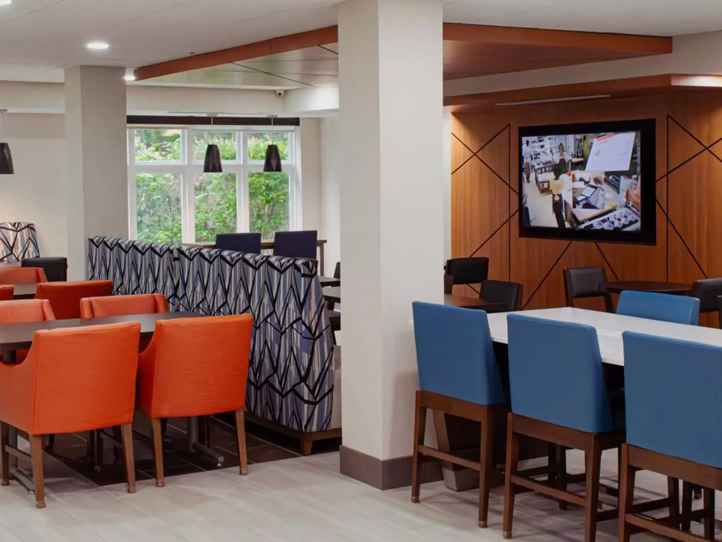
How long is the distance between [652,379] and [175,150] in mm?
11108

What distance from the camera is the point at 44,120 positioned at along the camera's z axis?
12520 mm

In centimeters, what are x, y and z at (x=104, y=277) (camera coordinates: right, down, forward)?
(-217, 6, 887)

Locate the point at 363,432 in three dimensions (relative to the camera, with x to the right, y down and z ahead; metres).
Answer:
(0.01, 0.90, 5.85)

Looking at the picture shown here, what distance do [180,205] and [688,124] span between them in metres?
7.70

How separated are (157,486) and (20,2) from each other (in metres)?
2.76

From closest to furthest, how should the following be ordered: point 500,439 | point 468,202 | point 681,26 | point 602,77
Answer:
1. point 500,439
2. point 681,26
3. point 602,77
4. point 468,202

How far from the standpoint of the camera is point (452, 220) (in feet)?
36.5

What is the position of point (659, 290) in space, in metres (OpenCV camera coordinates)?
(2.38, 0.16, 8.32)

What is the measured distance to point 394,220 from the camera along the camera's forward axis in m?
5.66

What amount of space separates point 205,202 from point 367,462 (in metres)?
9.22

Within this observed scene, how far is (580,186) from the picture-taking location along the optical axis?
965cm

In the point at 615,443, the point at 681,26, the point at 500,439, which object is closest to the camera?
the point at 615,443

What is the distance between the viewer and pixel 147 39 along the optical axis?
23.8 ft

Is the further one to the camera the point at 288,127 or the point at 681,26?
the point at 288,127

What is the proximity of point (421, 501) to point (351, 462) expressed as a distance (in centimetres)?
60

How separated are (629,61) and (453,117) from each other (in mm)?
3183

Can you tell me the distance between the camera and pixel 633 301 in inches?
222

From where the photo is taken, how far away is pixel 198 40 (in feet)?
24.0

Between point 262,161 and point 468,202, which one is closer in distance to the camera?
point 468,202

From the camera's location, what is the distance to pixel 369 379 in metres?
5.77

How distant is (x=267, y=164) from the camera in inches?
552

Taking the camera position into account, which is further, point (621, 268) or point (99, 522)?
point (621, 268)
